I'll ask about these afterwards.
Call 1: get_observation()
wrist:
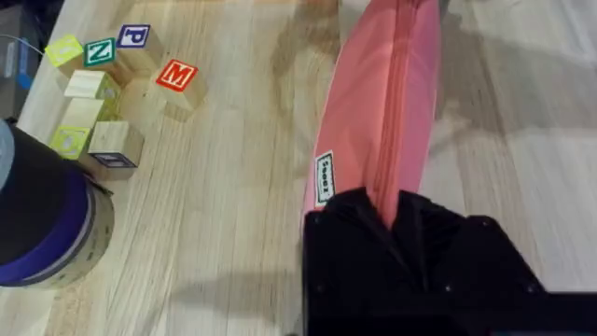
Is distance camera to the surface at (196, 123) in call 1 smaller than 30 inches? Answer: Yes
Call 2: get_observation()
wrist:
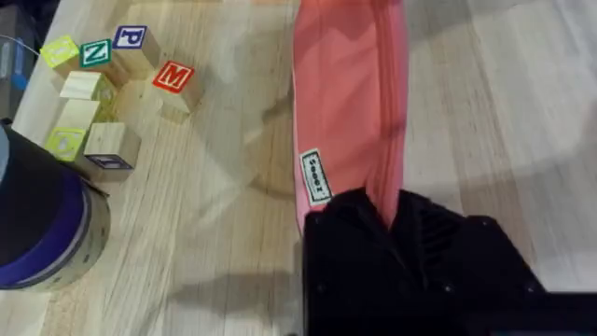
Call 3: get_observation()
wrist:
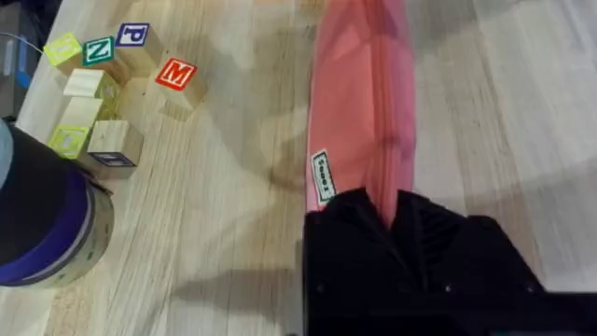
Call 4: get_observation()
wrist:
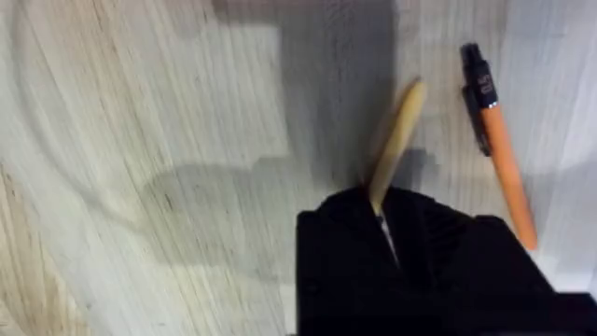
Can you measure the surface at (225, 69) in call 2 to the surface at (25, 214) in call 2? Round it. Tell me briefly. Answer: Looks like 8 inches.
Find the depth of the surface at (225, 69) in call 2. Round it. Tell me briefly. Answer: Roughly 13 inches from the viewpoint.
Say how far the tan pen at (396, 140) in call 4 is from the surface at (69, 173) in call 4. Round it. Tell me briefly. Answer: Looks like 7 inches.
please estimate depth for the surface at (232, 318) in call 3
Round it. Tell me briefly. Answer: Maybe 10 inches.
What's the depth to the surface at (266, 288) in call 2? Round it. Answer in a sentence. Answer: It's 10 inches away.
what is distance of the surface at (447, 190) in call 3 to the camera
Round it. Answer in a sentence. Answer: I'd say 11 inches.
